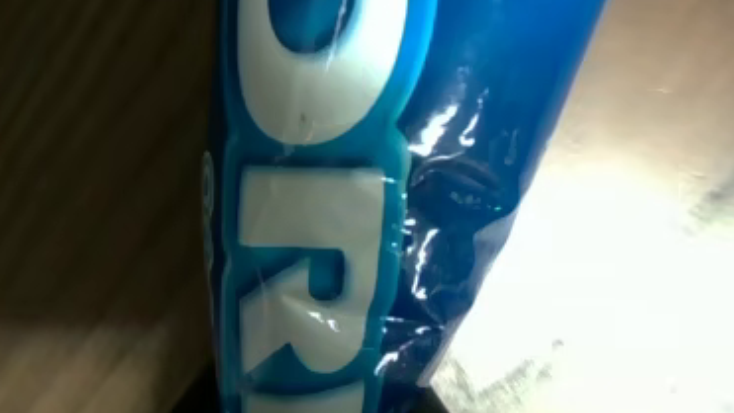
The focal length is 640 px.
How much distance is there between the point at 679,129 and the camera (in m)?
0.118

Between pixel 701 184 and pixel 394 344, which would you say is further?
pixel 701 184

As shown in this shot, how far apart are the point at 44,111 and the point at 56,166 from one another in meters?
0.010

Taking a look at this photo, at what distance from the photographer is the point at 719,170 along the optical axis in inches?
4.74

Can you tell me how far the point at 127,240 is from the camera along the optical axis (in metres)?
0.114

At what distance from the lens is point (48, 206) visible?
0.365ft

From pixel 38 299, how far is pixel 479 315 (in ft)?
0.272

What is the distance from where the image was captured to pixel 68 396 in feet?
0.404

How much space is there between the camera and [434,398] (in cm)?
8.1

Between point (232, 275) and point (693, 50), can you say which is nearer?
point (232, 275)

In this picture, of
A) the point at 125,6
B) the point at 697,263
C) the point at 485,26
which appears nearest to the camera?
the point at 485,26

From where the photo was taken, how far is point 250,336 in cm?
6.1

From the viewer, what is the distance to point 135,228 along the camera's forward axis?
0.374 feet

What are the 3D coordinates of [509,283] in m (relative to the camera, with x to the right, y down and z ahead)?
(0.026, 0.014, 0.123)

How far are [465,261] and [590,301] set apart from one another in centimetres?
7.0

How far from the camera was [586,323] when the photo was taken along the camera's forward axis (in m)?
0.127

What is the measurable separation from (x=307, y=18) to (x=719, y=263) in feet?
0.341

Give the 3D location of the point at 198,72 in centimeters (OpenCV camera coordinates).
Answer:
(-2.9, -2.3, 10.6)

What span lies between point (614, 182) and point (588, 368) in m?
0.037

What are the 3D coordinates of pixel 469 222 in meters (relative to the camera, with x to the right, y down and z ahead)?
(0.010, 0.001, 0.062)

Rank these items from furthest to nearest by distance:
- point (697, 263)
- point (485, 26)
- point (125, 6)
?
point (697, 263) → point (125, 6) → point (485, 26)

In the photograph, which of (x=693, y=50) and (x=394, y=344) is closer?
(x=394, y=344)

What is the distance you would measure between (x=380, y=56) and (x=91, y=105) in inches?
2.83
